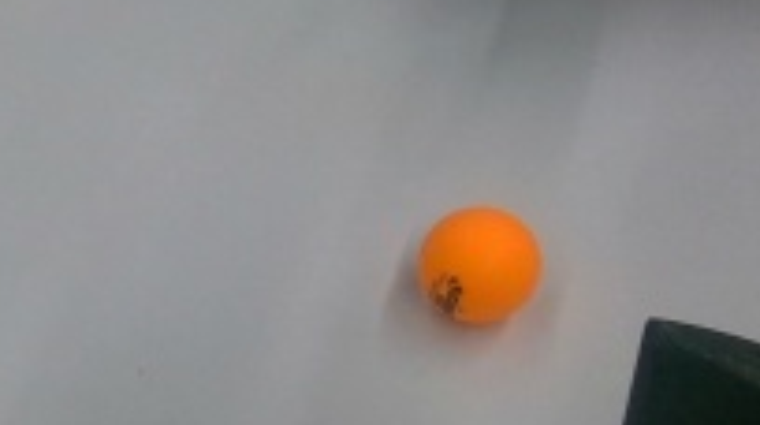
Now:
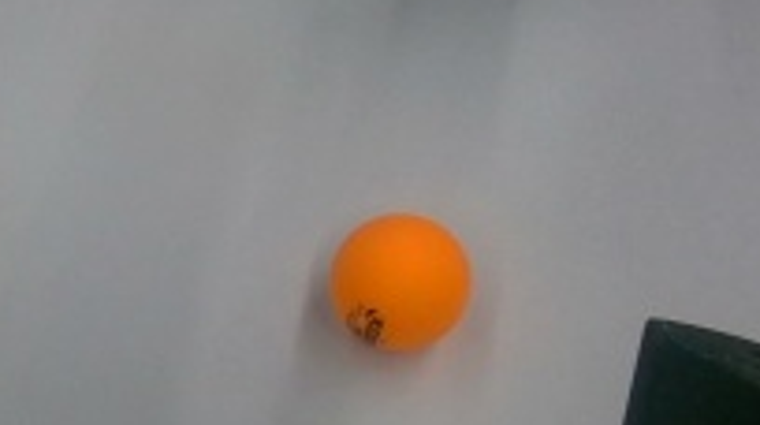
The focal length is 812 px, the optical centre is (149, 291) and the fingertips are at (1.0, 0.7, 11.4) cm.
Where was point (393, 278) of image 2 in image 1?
[474, 254]
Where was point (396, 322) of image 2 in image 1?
[474, 290]
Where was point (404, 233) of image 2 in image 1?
[485, 223]
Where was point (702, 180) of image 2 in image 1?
[749, 202]
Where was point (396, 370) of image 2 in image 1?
[469, 341]
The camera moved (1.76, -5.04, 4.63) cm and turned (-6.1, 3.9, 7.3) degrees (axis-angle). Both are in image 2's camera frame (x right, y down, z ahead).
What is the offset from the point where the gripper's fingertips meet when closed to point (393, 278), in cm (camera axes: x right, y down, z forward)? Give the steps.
Same point in image 1: (474, 254)
Lens distortion: small
Corrected for the turn = (474, 254) rotated by (6.1, -3.9, -7.3) degrees = (403, 131)
Shift in y = 131 − 278 = -147 px
Pixels from centre = 131 − 291 = -160 px
Depth = (focal length × move down − pixels from centre × move ahead) / shift = (812 × (-5.04) − (-160) × 4.63) / (-147) = (-4092.48 − (-740.8)) / (-147) = -3351.68 / (-147) = 22.8 cm
Right of the camera = (x − centre x) × depth / focal length = (393 − 149) × 22.8 / 812 = 6.9 cm
Down from the camera = (y − centre y) × depth / focal length = (278 − 291) × 22.8 / 812 = -0.4 cm
From the fingertips = (right, down, depth) − fingertips = (6.9, -0.4, 22.8) − (1.0, 0.7, 11.4) = (5.9, -1.1, 11.4) cm
Would the fingertips close on that exact spot? no
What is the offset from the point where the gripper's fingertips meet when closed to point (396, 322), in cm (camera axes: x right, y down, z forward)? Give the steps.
Same point in image 1: (474, 290)
Lens distortion: small
Corrected for the turn = (474, 290) rotated by (6.1, -3.9, -7.3) degrees = (406, 167)
Shift in y = 167 − 322 = -155 px
Pixels from centre = 167 − 291 = -124 px
Depth = (focal length × move down − pixels from centre × move ahead) / shift = (812 × (-5.04) − (-124) × 4.63) / (-155) = (-4092.48 − (-574.12)) / (-155) = -3518.36 / (-155) = 22.7 cm
Right of the camera = (x − centre x) × depth / focal length = (396 − 149) × 22.7 / 812 = 6.9 cm
Down from the camera = (y − centre y) × depth / focal length = (322 − 291) × 22.7 / 812 = 0.9 cm
From the fingertips = (right, down, depth) − fingertips = (6.9, 0.9, 22.7) − (1.0, 0.7, 11.4) = (5.9, 0.2, 11.3) cm
Would the fingertips close on that exact spot? no
